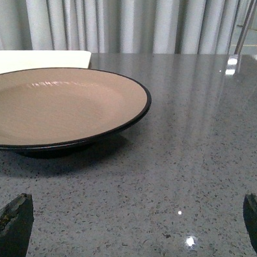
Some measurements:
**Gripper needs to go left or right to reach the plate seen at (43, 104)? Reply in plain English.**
My answer: left.

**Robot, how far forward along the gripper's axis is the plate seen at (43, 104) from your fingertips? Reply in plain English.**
That'd be 24.1 cm.

